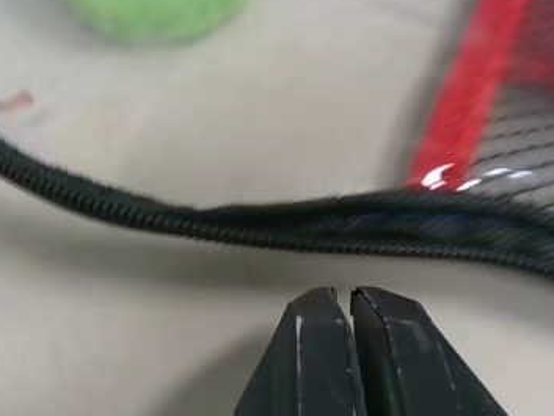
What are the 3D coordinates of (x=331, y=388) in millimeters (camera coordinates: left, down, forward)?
(-6, 20, 67)

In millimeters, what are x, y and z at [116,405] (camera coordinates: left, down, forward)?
(26, 33, 101)

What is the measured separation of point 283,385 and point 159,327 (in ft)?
0.144

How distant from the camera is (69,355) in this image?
106 mm

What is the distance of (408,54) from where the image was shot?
0.142 m

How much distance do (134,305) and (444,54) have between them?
88 mm

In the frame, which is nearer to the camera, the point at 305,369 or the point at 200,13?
the point at 305,369

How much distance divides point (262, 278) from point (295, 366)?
3.5cm

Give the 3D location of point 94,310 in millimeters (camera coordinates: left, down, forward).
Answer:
(32, 18, 110)

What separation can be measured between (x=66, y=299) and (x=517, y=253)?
0.259 ft

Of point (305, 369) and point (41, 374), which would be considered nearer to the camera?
point (305, 369)

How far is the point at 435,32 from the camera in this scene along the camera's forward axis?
0.145m

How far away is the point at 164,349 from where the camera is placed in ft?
0.344

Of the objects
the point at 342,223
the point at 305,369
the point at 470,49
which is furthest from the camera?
the point at 470,49

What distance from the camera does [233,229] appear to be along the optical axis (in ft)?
0.327

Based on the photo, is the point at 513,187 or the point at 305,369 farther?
the point at 513,187

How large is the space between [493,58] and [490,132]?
0.024m

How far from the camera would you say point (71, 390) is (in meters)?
0.103

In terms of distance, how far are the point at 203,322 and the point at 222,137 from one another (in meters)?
0.042

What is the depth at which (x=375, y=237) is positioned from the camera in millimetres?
101

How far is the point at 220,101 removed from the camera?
5.33 inches

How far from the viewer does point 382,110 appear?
13.4 centimetres

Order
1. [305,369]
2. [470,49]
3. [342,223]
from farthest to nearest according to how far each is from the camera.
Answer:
[470,49]
[342,223]
[305,369]
